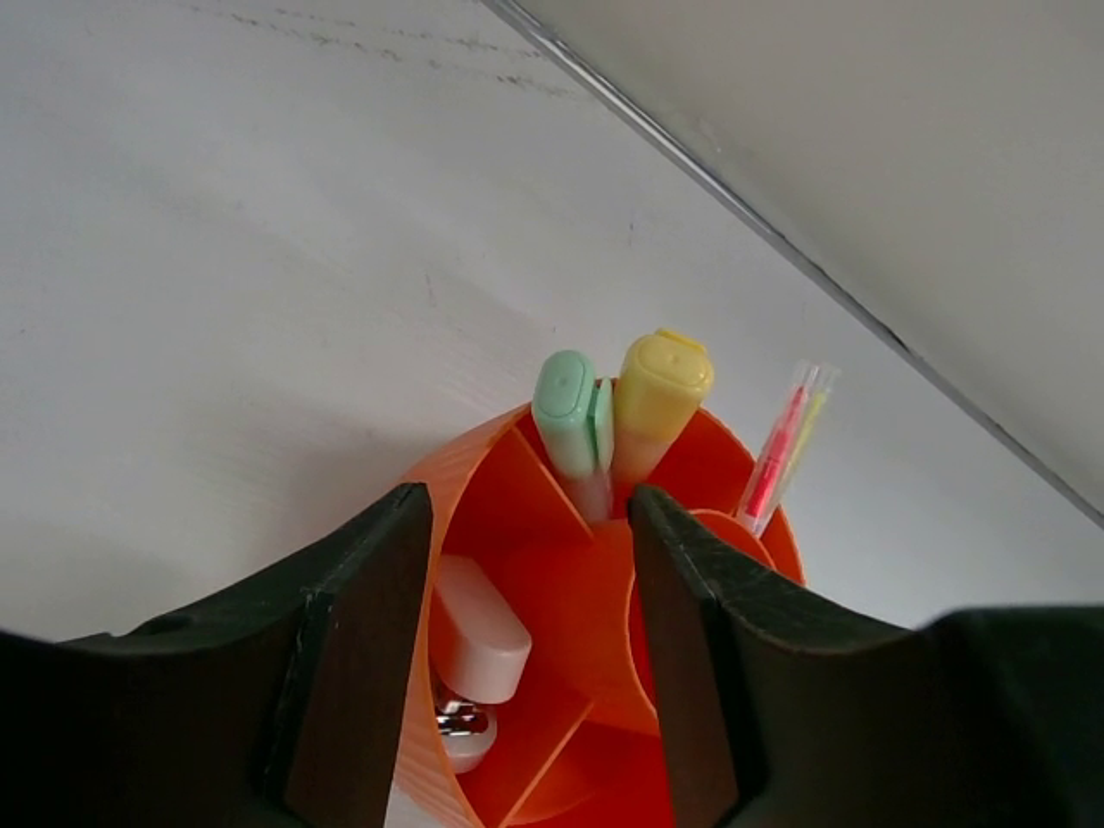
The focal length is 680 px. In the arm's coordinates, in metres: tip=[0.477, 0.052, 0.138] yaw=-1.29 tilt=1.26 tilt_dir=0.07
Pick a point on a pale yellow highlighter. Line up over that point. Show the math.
Pale yellow highlighter: at (664, 380)
Where the gripper would land: (469, 516)
Offset right in the image ≈ 0.038 m
Offset up in the image ≈ 0.035 m
Image right, in the arm's axes = (cos(yaw), sin(yaw)) = (cos(-1.29), sin(-1.29)) = (0.277, -0.961)
Image up, in the arm's axes = (-sin(yaw), cos(yaw)) = (0.961, 0.277)
Move = offset right × image right + offset up × image up = 0.038 × (0.277, -0.961) + 0.035 × (0.961, 0.277) = (0.044, -0.027) m
Target = tip + move = (0.477, 0.052) + (0.044, -0.027) = (0.521, 0.025) m
Length of the move = √(0.044² + (-0.027)²) = 0.052 m
Lined up already (within 0.02 m)? 0.052 ≥ 0.02, so no
